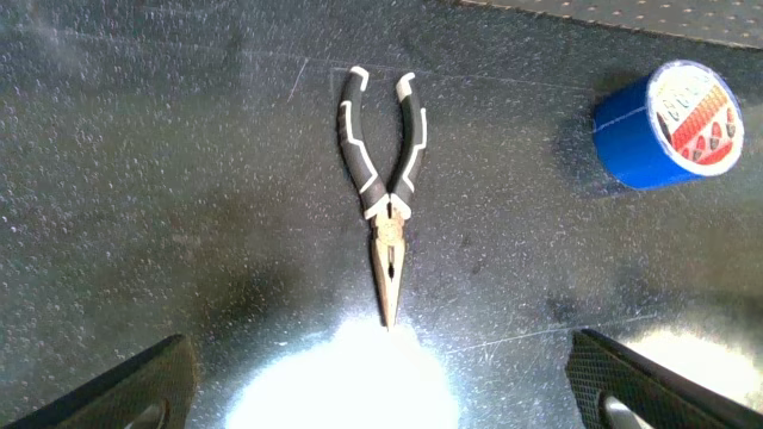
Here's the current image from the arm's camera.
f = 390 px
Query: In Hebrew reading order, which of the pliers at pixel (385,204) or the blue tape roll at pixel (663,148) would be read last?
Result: The pliers
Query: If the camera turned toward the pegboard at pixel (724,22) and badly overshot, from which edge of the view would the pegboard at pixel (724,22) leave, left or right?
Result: Left
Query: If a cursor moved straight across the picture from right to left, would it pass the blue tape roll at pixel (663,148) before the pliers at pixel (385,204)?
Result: Yes
